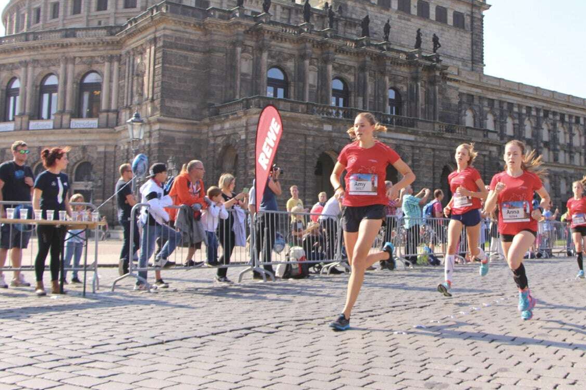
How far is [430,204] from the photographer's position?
16944mm

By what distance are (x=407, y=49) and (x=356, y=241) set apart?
158ft

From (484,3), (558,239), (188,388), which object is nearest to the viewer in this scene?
(188,388)

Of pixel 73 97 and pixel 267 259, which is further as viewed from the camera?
pixel 73 97

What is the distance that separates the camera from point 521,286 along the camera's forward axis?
698 centimetres

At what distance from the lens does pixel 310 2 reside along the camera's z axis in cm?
5092

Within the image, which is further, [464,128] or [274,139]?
[464,128]

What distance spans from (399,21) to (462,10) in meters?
8.46

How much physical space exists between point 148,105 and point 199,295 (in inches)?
1160

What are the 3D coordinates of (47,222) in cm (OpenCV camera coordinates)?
(-324, 36, 825)

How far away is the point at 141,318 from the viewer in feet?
21.6

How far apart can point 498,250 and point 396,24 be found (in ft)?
121

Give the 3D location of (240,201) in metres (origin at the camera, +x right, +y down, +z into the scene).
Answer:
(-1.00, 0.12, 11.94)

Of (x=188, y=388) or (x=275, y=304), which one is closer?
(x=188, y=388)

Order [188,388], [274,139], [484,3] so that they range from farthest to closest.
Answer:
[484,3]
[274,139]
[188,388]

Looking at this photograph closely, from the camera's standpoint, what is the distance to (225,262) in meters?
10.8

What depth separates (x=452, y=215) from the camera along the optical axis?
365 inches

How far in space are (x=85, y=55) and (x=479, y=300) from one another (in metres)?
37.9

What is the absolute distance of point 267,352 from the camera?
499 cm

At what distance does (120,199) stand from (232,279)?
2.55 metres

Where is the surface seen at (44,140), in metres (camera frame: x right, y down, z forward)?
(-16.44, -3.62, 41.23)

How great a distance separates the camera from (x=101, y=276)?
41.3 feet

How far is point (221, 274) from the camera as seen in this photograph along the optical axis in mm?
10844
